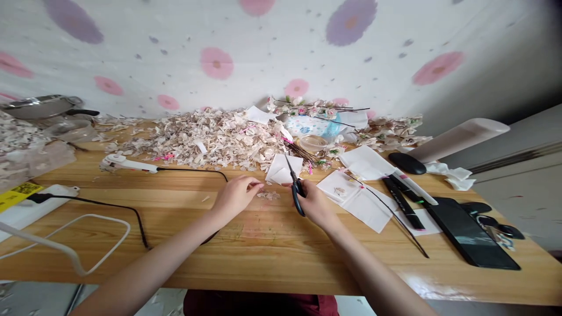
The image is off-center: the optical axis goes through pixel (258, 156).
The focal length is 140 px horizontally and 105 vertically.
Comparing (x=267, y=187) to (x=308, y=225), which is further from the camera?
(x=267, y=187)

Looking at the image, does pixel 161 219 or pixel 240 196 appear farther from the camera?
pixel 161 219

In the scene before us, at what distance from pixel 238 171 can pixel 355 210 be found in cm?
30.8

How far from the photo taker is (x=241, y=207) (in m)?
0.26

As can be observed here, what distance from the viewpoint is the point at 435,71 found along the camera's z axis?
38.7 cm

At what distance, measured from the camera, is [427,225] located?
30.9cm

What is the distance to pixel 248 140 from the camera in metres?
0.39

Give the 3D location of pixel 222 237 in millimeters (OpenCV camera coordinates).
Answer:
(-72, 217, 278)

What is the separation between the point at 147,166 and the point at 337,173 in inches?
20.49

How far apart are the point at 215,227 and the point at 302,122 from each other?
0.42 meters

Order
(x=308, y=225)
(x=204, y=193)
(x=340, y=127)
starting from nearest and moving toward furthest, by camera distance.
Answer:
(x=308, y=225), (x=204, y=193), (x=340, y=127)

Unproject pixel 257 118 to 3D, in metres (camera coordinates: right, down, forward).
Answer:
(-0.005, -0.150, 0.423)

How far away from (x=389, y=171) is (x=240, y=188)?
0.39m

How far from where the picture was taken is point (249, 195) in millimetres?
286

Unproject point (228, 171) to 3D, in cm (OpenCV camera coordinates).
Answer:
(-8.6, 6.0, 39.2)

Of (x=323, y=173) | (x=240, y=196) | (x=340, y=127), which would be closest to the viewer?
(x=240, y=196)

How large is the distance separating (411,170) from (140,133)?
89.5cm

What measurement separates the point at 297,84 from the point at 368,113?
318mm

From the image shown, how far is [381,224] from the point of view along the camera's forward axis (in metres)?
0.30

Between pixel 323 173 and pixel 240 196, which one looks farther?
pixel 323 173

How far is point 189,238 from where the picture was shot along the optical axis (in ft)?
0.74

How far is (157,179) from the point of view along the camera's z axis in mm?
374

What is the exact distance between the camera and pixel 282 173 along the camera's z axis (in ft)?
1.23
